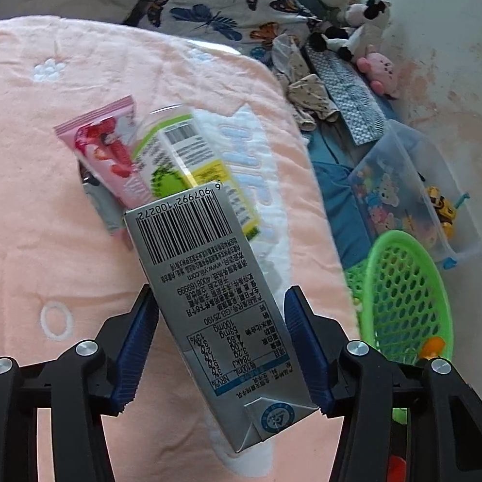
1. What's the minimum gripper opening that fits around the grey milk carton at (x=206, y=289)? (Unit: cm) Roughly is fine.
4 cm
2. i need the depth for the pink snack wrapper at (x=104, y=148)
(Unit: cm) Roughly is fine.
24 cm
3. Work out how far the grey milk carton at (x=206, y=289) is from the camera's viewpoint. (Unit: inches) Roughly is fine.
4 in
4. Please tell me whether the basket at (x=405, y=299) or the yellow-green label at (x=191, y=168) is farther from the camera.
the basket
